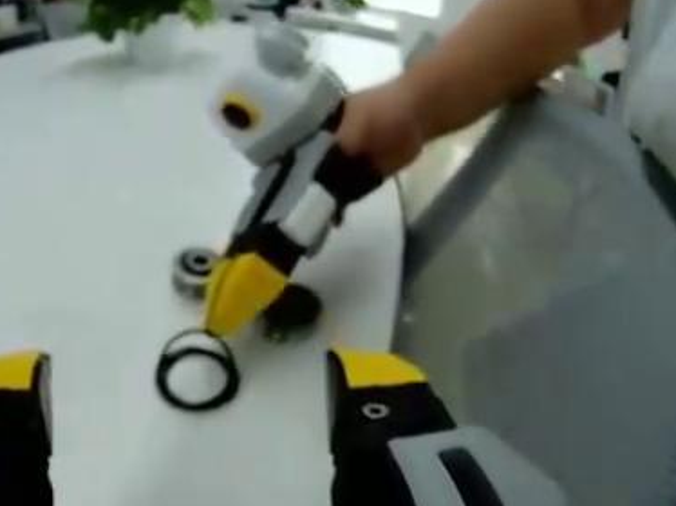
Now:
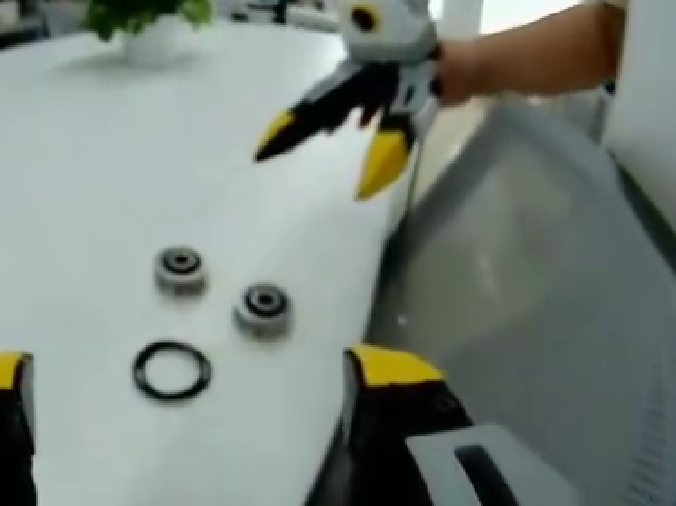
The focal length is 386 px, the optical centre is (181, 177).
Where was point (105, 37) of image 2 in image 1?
[107, 37]
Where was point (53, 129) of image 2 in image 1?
[58, 130]
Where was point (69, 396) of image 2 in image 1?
[88, 409]
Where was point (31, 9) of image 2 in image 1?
[30, 13]
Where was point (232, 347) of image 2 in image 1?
[260, 353]
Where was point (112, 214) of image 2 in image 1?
[124, 215]
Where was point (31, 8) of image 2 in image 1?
[30, 12]
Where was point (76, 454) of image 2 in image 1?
[98, 471]
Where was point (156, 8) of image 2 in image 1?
[158, 7]
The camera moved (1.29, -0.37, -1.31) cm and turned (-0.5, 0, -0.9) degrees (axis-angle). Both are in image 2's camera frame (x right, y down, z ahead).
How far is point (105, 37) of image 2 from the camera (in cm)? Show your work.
In image 1: (107, 37)
Lens distortion: too large to triangulate
Estimated depth ≈ 87.5 cm
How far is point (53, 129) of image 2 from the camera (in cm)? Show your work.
In image 1: (58, 130)
Lens distortion: small
Without the rotation = (58, 130) rotated by (0.5, 0, 0.9) degrees = (59, 125)
Shift in x = 59 - 53 = 6 px, too small to triangulate
Estimated depth ≈ 55.6 cm
